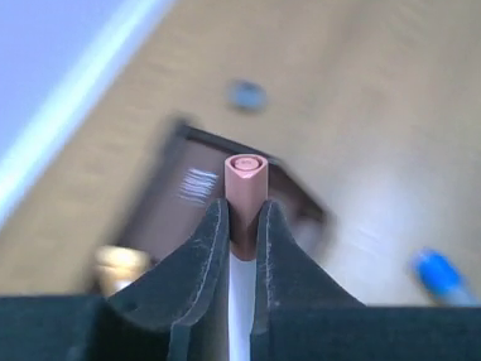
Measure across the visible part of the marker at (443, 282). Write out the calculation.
Actual size ~ 2.9 cm
Edges: (431, 293), (457, 272)
Size in the image = sqrt((457 - 431)**2 + (293 - 272)**2) = 33 px
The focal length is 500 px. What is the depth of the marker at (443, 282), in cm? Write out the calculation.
Distance from the camera = focal length * actual size / size in the image = 500 * 2.9 / 33 = 43.9 cm
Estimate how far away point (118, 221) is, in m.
0.515
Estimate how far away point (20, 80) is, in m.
0.525
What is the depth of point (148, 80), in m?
0.596
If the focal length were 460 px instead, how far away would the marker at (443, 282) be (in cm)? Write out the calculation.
Distance from the camera = focal length * actual size / size in the image = 460 * 2.9 / 33 = 40.4 cm
